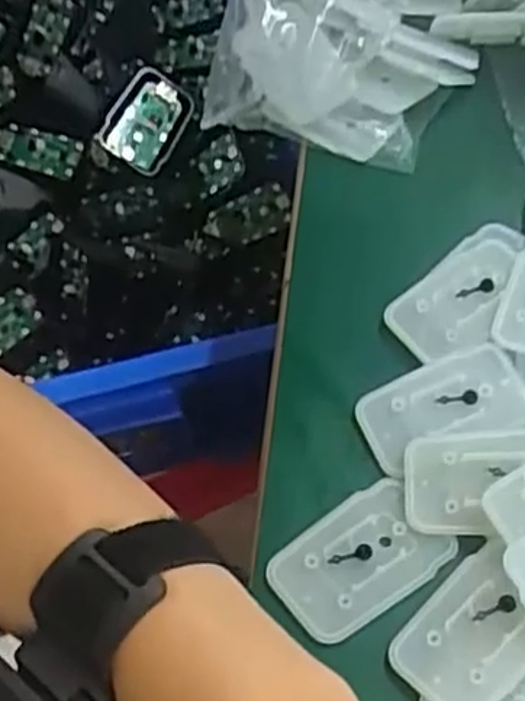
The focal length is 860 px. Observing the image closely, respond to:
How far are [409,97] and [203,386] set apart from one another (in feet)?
0.67

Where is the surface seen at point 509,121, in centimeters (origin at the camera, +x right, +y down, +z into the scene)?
(12.7, -11.5, 45.2)

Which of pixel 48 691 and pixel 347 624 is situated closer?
pixel 48 691

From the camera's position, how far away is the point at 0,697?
26.1 cm

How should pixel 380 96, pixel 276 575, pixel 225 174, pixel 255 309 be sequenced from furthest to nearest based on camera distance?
pixel 225 174
pixel 255 309
pixel 380 96
pixel 276 575

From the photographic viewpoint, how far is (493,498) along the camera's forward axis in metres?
0.32

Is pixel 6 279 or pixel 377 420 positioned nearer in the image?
pixel 377 420

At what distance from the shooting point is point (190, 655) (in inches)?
9.56

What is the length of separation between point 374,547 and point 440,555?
2.5cm

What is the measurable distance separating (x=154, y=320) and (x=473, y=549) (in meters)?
0.34

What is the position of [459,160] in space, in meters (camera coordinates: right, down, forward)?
(0.100, -0.093, 0.444)

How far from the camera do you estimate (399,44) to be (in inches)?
18.07

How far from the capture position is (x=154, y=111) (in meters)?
0.62

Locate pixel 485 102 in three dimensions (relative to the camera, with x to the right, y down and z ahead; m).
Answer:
(0.117, -0.126, 0.463)

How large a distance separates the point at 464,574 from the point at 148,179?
39.5 centimetres

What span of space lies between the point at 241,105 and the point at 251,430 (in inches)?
7.94

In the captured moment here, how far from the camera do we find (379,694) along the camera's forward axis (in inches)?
11.54

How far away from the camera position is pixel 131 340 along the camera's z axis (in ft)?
1.99

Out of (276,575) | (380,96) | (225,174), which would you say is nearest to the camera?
(276,575)

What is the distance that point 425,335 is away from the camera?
1.226 ft

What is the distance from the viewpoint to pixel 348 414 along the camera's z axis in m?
0.37

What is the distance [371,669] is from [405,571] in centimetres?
4.0
